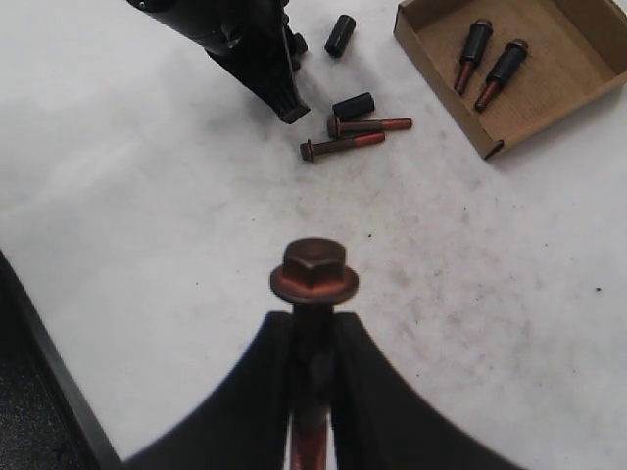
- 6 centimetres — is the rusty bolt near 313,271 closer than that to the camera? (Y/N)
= N
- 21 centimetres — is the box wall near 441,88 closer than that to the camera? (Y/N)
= N
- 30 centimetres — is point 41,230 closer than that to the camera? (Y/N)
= N
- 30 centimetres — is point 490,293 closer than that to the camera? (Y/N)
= N
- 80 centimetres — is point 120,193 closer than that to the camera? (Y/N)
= Y
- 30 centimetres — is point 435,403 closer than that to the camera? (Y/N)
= N
